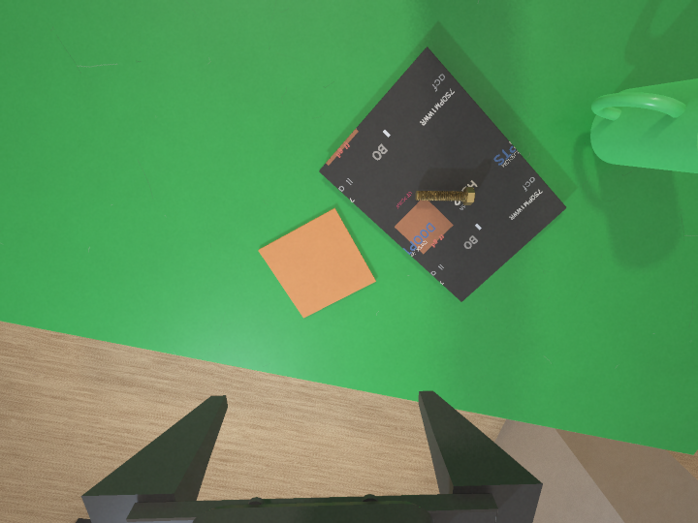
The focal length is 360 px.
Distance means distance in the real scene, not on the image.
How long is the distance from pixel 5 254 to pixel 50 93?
0.578 feet

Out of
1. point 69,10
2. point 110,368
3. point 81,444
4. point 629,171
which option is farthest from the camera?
point 81,444

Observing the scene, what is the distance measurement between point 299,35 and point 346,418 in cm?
139.9

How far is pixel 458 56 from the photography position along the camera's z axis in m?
0.323

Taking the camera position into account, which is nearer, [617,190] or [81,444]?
[617,190]

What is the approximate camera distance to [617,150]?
0.324 m

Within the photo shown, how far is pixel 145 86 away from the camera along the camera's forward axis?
0.322 metres

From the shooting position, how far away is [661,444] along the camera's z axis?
1.622 ft

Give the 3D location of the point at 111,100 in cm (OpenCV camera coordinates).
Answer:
(-21.7, -14.8, 32.5)

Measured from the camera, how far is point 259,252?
37.9 centimetres

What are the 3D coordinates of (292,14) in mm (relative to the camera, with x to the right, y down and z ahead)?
(-49, -214, 307)

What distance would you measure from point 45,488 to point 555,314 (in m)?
2.080

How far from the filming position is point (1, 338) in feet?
4.123

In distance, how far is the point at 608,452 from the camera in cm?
115.8

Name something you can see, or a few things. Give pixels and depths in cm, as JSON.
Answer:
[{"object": "mug", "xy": [649, 128], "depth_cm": 28.4}, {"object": "book", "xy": [448, 156], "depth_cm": 34.2}, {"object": "tile", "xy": [318, 263], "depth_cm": 38.3}, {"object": "bolt", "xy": [448, 196], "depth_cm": 34.3}]

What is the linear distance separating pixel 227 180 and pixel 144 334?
0.207 m

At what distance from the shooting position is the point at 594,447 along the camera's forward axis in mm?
1163

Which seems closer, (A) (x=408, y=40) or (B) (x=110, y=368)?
(A) (x=408, y=40)
